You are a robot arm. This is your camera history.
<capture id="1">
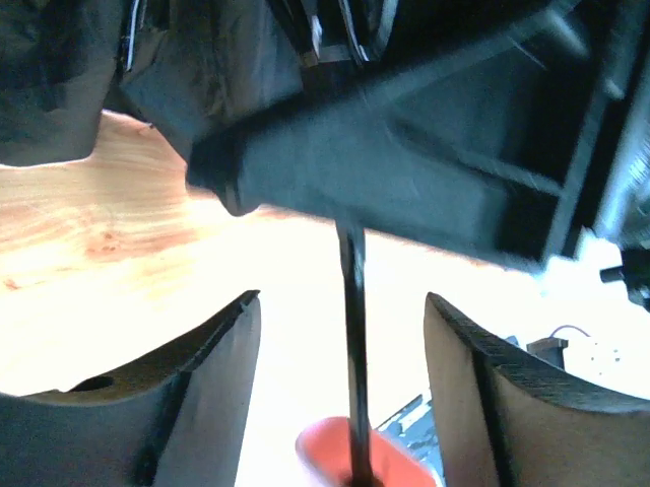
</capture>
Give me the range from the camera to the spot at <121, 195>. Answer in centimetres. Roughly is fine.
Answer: 41 cm
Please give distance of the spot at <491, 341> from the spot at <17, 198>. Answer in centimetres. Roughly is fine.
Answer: 38 cm
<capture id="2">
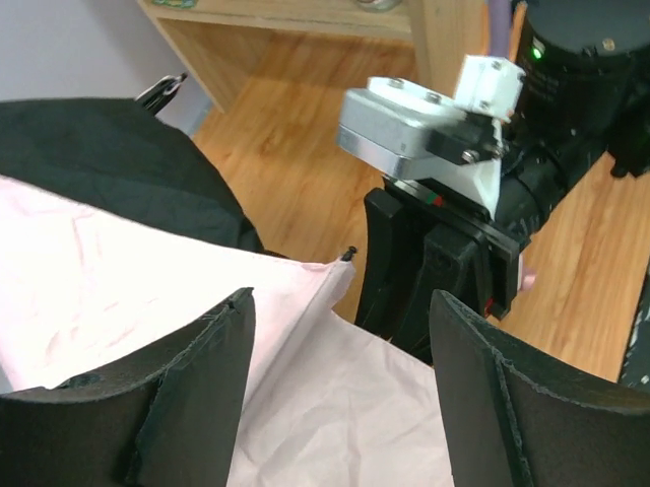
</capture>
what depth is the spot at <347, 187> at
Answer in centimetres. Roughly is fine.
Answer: 64 cm
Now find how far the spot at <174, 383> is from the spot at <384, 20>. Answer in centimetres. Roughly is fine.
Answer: 46 cm
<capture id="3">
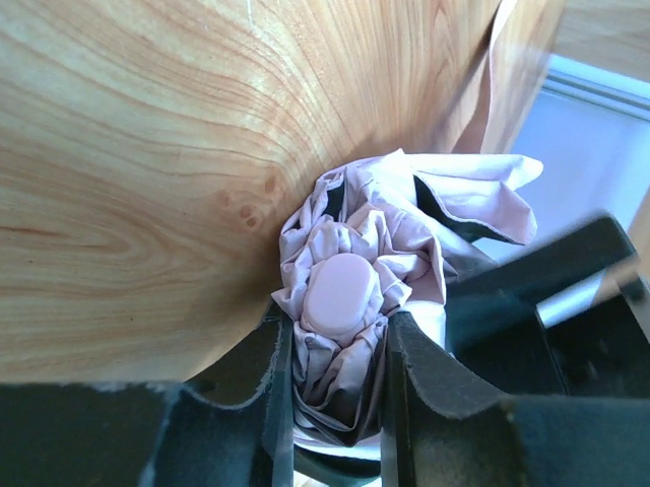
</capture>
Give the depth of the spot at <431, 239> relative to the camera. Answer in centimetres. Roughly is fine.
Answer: 14 cm
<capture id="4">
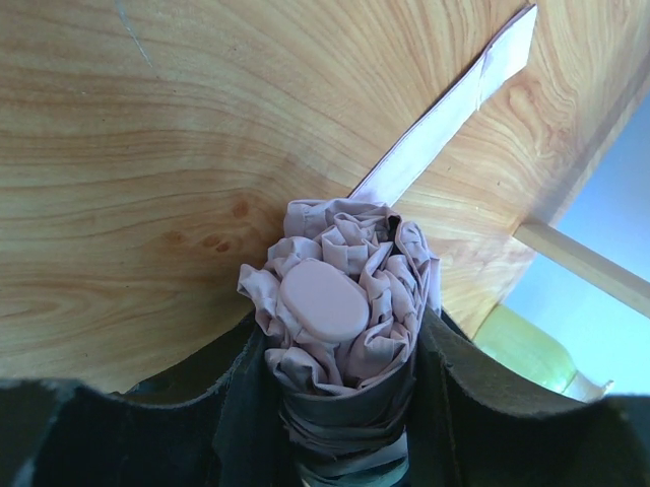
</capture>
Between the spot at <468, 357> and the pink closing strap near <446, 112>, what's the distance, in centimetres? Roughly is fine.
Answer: 11 cm
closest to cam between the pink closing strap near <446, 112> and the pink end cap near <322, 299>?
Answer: The pink end cap
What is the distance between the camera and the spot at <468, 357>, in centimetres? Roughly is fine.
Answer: 9 cm
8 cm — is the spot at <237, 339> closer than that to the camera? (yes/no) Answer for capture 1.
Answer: No
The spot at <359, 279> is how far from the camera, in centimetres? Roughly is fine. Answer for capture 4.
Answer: 11 cm
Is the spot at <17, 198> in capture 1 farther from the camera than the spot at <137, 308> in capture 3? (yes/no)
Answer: Yes
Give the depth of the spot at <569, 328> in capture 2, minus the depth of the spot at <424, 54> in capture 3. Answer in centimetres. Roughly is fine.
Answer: 30 cm
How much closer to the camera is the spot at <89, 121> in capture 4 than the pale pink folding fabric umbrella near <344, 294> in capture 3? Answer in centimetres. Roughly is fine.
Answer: 4 cm
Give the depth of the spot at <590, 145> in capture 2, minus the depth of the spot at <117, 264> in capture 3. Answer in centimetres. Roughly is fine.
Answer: 15 cm
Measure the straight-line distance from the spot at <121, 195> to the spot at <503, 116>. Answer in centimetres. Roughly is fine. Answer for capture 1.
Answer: 38 cm
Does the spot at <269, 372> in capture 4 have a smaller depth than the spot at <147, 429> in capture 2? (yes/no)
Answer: No
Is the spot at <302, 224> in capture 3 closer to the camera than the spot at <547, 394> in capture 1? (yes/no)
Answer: No
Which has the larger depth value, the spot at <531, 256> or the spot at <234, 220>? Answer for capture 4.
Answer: The spot at <531, 256>
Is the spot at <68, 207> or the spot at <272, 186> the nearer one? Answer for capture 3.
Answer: The spot at <68, 207>
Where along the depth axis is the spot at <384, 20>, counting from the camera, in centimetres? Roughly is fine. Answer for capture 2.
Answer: 46 cm
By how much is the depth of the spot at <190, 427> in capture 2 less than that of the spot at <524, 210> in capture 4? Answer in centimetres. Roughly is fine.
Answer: 31 cm
